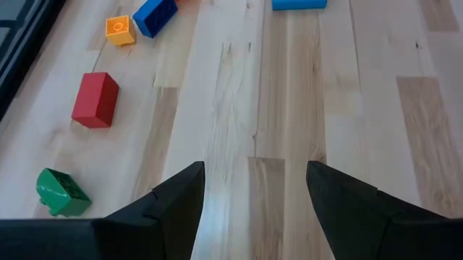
Toward the green block near (62,193), the red block near (95,99) must move in the image in this vertical direction: down.
As seen in the photo, from the red block near (95,99) the gripper is off to the right.
In order to be centred horizontally, the green block near (62,193) would have to be shifted to the right.
